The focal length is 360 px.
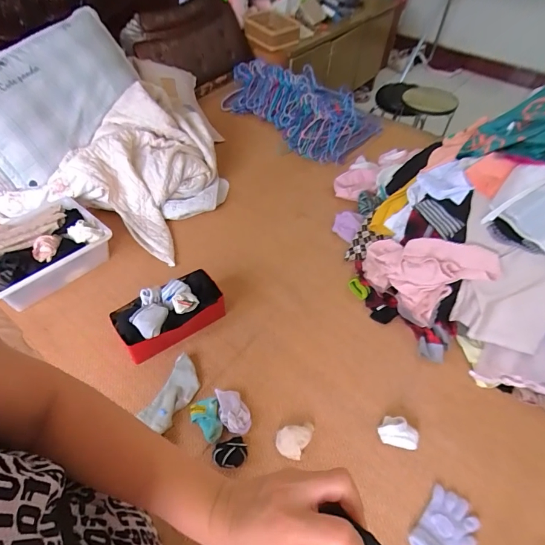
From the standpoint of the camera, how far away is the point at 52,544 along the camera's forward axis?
0.713 feet

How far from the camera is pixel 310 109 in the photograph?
1547 millimetres

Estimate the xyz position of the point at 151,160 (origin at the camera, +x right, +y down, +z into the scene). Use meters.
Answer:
(-0.414, -0.382, 1.215)

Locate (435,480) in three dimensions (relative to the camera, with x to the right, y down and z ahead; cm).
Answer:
(35.0, 44.9, 78.6)

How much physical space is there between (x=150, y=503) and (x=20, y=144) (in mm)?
1275

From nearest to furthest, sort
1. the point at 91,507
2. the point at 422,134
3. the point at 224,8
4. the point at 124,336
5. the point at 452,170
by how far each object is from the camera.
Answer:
the point at 91,507, the point at 124,336, the point at 452,170, the point at 422,134, the point at 224,8

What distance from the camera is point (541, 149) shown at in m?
0.940

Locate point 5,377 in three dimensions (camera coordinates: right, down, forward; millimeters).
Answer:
(-228, 89, 289)

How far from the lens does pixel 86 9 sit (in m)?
1.300

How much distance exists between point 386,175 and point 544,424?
88.9cm

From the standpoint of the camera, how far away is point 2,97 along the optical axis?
3.643 ft

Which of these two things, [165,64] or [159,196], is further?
[165,64]

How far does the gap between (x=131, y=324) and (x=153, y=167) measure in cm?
60.0

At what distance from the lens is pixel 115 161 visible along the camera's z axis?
1183 mm

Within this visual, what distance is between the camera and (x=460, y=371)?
92.7 centimetres

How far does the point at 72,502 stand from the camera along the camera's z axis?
1.001 feet

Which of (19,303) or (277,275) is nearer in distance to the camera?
(19,303)

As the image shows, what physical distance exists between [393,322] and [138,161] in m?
0.976

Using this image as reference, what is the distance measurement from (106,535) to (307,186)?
133.6 centimetres

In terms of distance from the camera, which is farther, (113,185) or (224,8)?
(224,8)

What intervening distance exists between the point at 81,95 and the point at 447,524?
161.4 cm

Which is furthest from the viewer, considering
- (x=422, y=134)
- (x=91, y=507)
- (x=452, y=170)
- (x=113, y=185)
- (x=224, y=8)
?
(x=224, y=8)

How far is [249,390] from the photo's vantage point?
0.896 meters
